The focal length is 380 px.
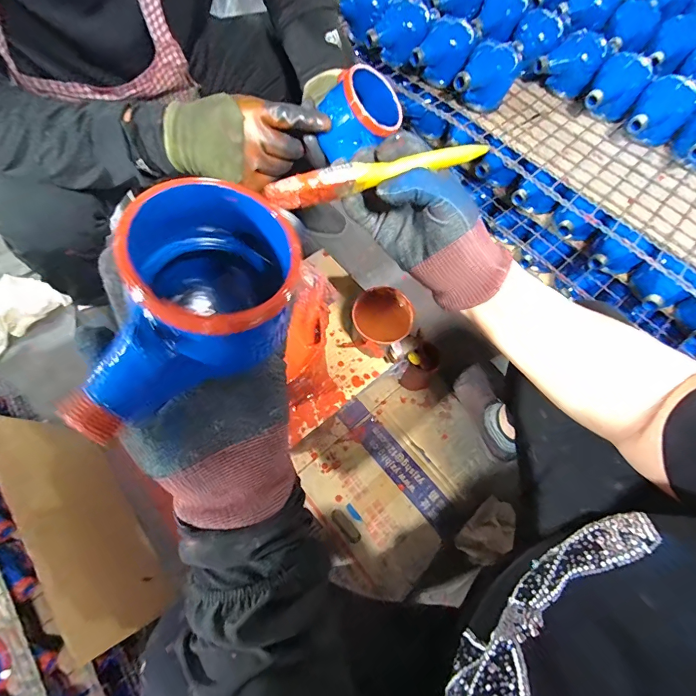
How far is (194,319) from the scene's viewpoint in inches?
6.34

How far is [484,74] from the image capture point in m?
0.64

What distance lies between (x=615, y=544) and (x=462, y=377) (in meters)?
0.62

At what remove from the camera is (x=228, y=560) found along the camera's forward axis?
22.4 centimetres

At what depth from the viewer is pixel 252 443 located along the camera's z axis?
228 mm

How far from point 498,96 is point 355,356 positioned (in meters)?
0.51

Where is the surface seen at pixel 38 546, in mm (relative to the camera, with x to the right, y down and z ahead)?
(-413, 265, 509)

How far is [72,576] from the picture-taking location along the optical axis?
51.9 centimetres

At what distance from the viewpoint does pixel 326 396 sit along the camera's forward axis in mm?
604

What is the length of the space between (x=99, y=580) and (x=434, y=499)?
0.57 metres

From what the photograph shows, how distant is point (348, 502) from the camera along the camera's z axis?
75.1 cm

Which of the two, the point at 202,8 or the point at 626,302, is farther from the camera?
the point at 626,302

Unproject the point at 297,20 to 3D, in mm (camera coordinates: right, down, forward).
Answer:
(-72, -467, 545)

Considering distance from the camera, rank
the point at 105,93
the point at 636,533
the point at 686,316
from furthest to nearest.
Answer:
the point at 686,316 → the point at 105,93 → the point at 636,533

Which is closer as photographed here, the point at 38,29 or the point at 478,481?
the point at 38,29

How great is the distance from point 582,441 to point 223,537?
0.36 meters

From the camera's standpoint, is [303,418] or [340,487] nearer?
[303,418]

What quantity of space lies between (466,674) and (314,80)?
643 millimetres

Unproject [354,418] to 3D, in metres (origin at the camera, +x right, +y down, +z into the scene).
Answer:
(0.014, 0.152, 0.823)

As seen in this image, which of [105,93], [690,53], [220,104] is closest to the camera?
[220,104]

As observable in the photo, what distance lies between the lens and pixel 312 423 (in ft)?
1.92

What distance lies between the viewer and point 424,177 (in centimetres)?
28.6

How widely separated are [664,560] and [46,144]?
64.3cm
